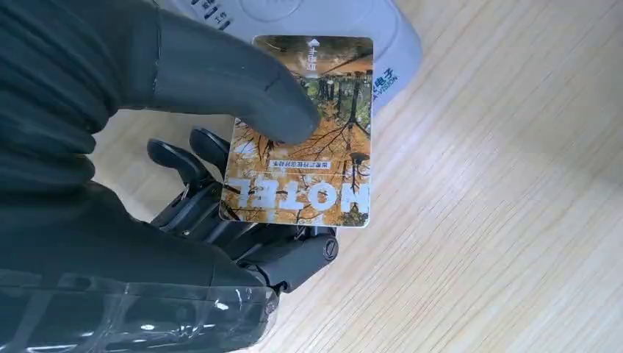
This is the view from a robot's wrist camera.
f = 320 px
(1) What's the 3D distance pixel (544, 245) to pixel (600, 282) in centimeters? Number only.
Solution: 5.4
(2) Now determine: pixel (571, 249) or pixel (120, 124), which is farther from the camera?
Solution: pixel (571, 249)
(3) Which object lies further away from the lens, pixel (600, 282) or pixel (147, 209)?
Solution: pixel (600, 282)
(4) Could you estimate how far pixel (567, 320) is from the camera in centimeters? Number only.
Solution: 22.4
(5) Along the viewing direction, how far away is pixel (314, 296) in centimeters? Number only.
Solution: 19.7
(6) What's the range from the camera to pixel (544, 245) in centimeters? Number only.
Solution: 21.7
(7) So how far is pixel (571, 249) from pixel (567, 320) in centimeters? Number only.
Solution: 5.1
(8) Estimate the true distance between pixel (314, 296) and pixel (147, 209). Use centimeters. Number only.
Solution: 11.2
